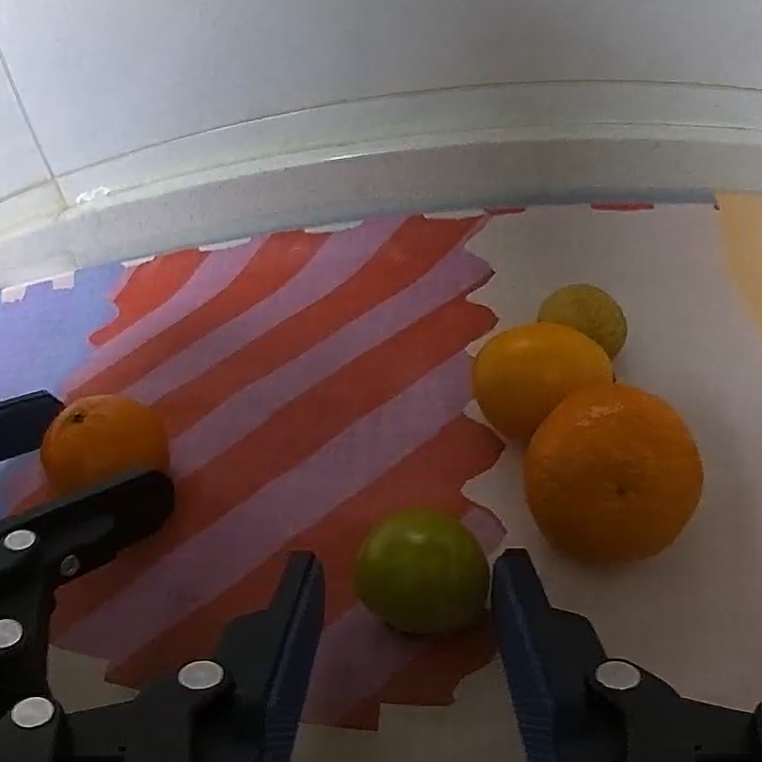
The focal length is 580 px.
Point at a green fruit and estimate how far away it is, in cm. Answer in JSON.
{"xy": [422, 570], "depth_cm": 11.5}
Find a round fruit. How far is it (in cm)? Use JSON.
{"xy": [611, 465], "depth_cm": 11.2}
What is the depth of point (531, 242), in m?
0.214
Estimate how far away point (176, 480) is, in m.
0.171
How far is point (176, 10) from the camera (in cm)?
18.1
